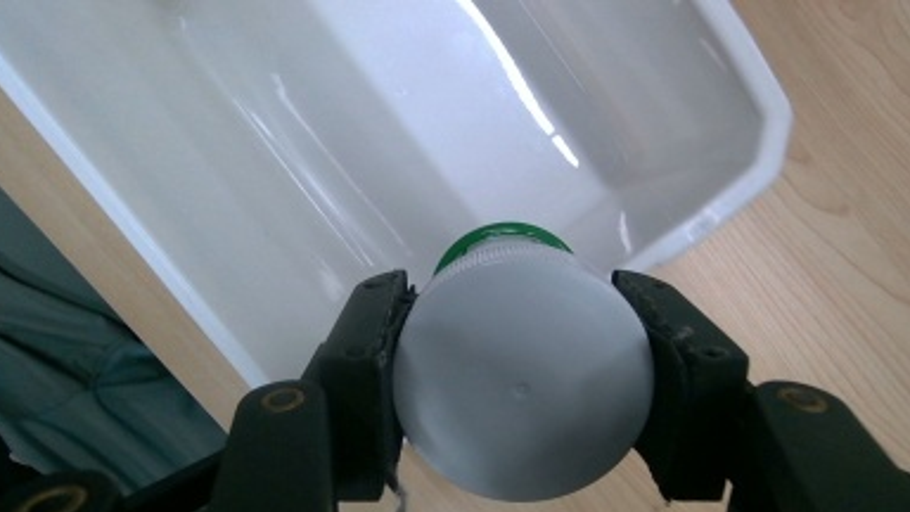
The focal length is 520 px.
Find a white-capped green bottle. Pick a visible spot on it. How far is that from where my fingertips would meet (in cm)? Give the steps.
Where the fingertips would meet: pixel (509, 314), depth ~ 11.2 cm
White-capped green bottle: pixel (522, 373), depth ~ 7.9 cm
Forward = object depth - fingertip depth = 7.9 - 11.2 = -3.3 cm
Right of the fingertips ~ -0.1 cm
Down from the fingertips ~ 0.7 cm
Total distance = sqrt(forward**2 + right**2 + down**2) = sqrt((-3.3)**2 + (-0.1)**2 + 0.7**2) = 3.4 cm
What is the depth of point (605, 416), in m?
0.080
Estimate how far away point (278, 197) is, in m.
0.268
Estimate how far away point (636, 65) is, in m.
0.247
